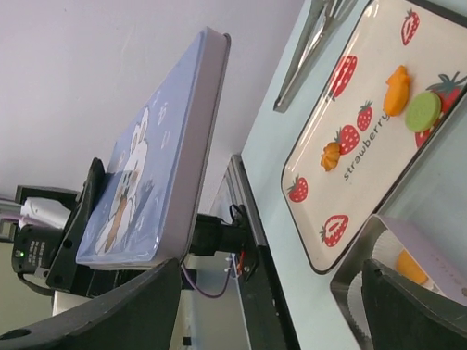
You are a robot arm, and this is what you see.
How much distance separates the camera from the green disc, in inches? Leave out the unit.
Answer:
15.7
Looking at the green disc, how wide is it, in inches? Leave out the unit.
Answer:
1.7
